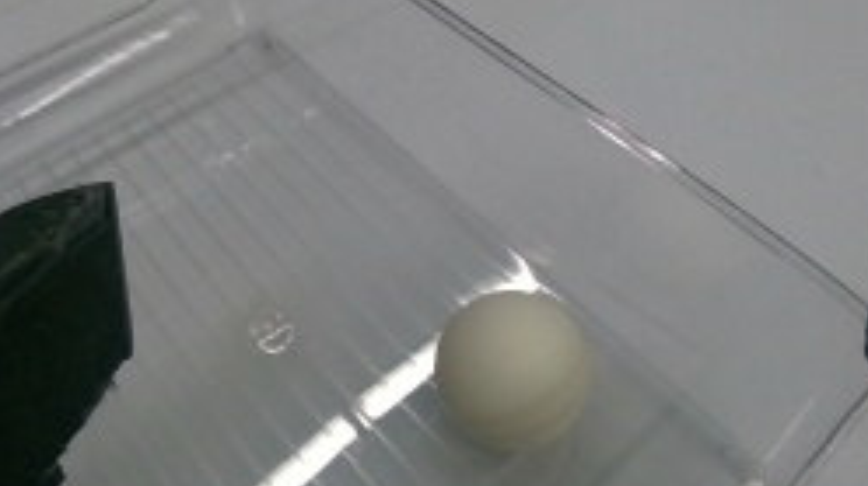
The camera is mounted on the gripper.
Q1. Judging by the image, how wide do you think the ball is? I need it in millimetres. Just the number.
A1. 43

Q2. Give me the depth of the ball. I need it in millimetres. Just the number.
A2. 193

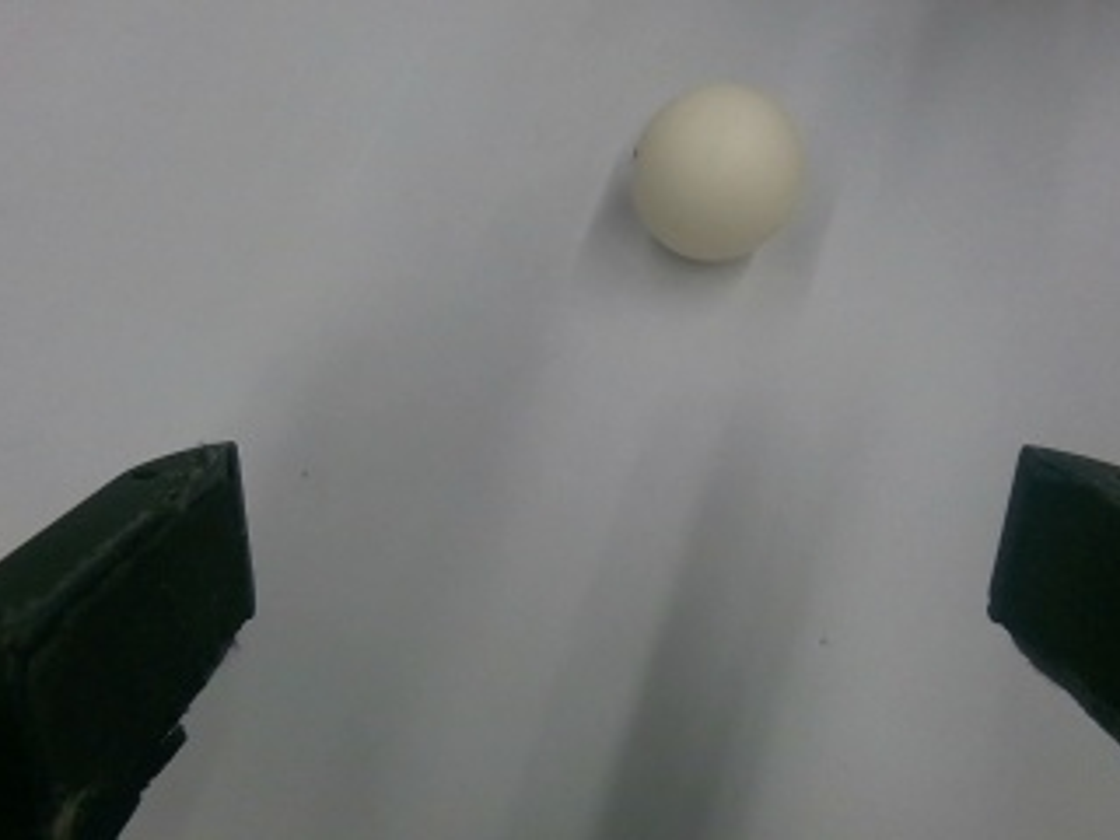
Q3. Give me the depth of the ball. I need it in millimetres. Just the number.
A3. 168

